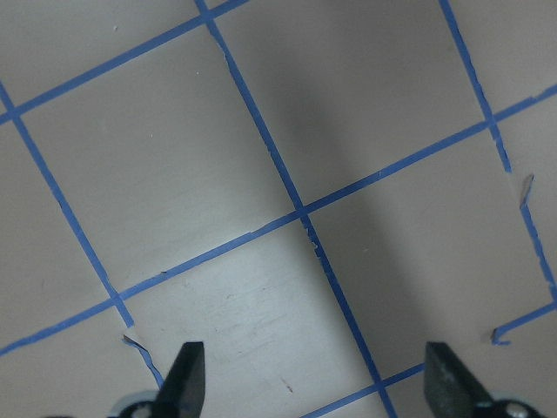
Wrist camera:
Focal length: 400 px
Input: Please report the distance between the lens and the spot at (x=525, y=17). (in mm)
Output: I'd estimate 451 mm.
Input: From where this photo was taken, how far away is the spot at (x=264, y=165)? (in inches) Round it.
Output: Looks like 18 in.
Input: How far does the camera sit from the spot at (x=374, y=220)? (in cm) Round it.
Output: It's about 48 cm away.
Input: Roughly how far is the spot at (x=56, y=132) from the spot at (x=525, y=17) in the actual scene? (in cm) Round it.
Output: Looks like 54 cm.
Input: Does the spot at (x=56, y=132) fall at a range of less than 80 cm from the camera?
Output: Yes
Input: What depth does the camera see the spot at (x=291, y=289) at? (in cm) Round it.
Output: Estimated at 48 cm.
